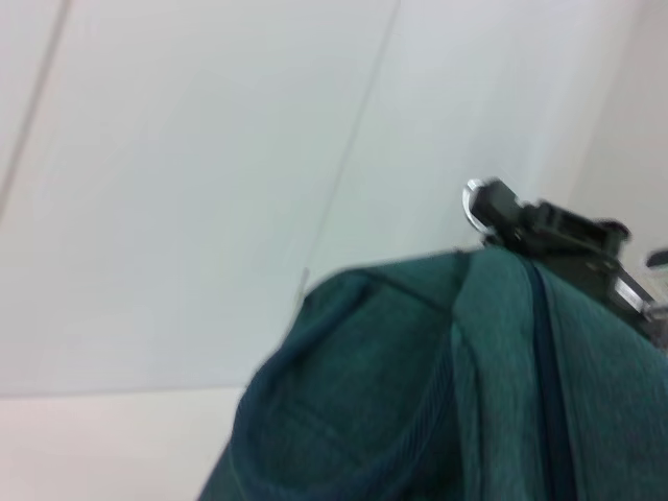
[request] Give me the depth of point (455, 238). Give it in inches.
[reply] 39.8
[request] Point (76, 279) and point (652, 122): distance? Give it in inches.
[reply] 52.4
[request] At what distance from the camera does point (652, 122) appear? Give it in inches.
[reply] 55.5
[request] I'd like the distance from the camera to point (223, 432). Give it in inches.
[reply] 21.5
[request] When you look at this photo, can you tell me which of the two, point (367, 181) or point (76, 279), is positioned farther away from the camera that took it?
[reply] point (367, 181)
